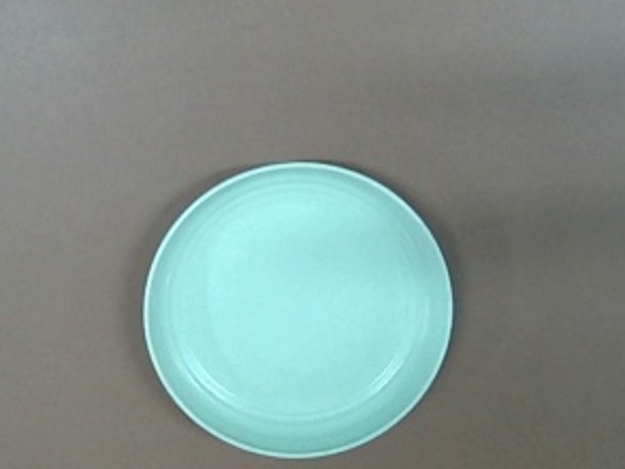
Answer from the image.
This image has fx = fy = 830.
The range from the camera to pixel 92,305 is 55 cm.
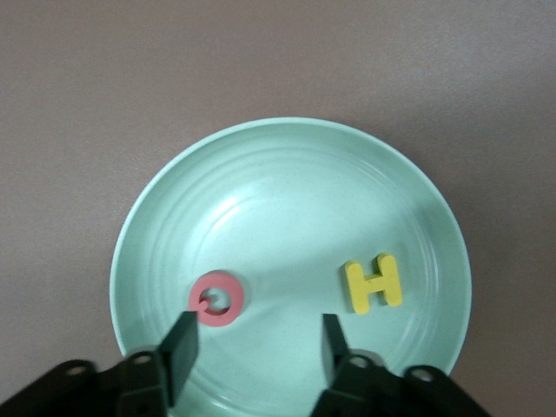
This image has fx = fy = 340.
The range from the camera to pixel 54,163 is 20 cm.
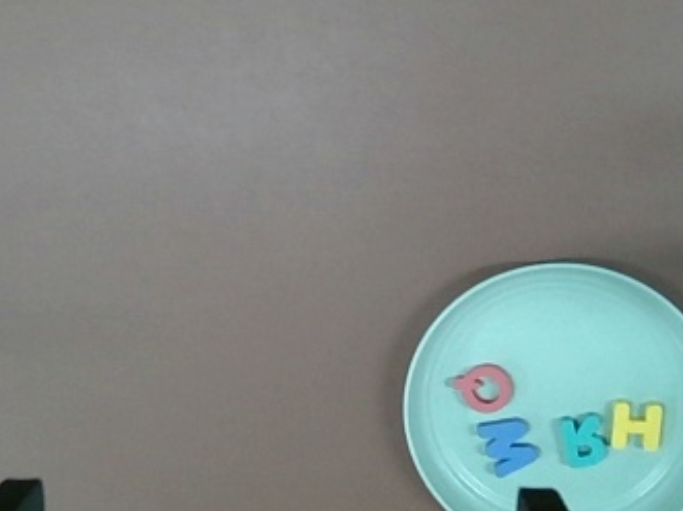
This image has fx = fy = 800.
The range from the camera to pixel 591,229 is 52 cm.
